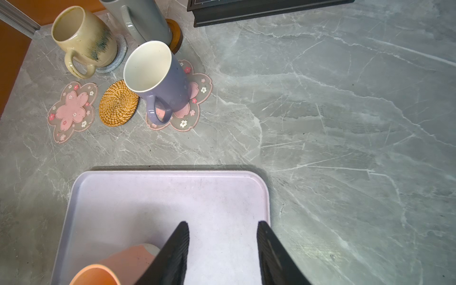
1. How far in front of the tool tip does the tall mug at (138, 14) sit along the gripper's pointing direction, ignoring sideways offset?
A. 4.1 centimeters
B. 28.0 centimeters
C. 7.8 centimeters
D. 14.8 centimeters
B
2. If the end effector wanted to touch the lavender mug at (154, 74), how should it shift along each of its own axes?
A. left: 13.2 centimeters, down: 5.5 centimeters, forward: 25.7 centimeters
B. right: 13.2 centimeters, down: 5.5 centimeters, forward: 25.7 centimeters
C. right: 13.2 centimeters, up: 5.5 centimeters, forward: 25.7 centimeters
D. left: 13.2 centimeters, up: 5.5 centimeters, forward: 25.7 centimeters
D
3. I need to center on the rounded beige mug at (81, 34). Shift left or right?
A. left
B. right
A
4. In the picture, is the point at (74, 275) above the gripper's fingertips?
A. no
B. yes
A
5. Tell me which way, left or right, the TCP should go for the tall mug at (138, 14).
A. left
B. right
A
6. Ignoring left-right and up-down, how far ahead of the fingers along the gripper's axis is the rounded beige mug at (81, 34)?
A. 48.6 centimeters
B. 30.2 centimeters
B
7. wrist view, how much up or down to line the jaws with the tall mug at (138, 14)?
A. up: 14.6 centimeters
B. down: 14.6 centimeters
A
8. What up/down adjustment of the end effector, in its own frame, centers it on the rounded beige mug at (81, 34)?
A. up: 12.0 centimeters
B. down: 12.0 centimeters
A
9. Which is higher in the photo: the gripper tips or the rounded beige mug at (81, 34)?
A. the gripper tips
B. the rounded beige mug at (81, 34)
B
